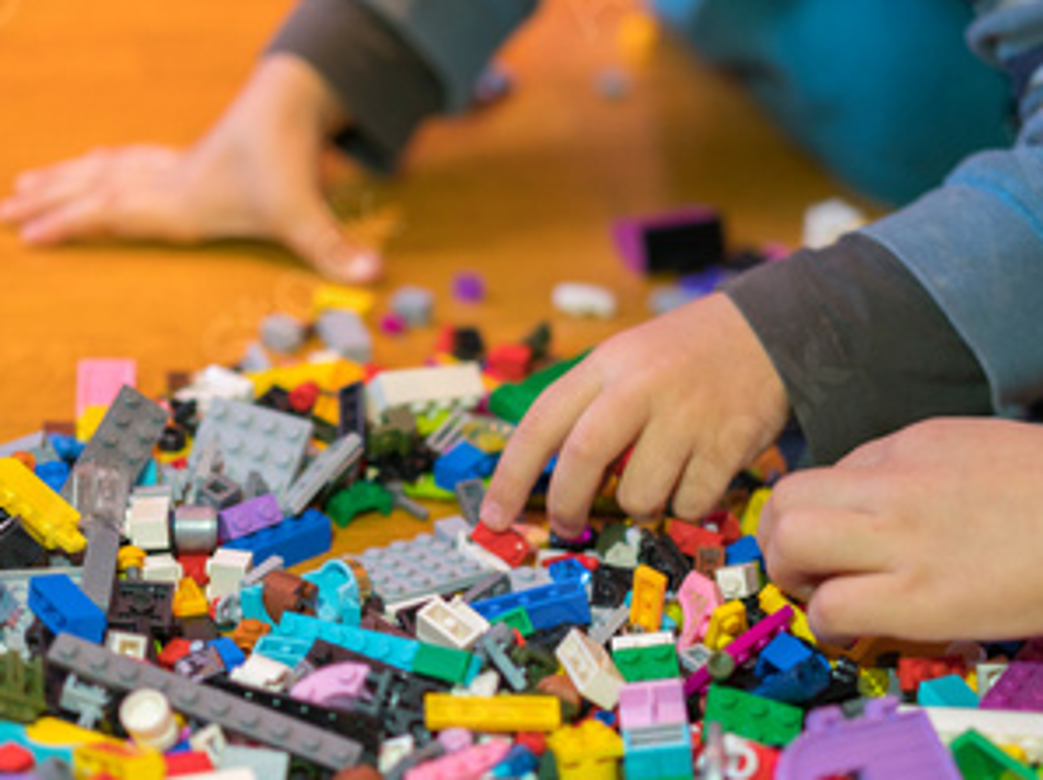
> What's the yellow brick @ column 495, row 715's width? Answer in meters.
0.009
> Compute the real length of the yellow brick @ column 495, row 715. Answer in meters.
0.034
> Depth estimate for the yellow brick @ column 495, row 715, please. Answer in meters.
0.622
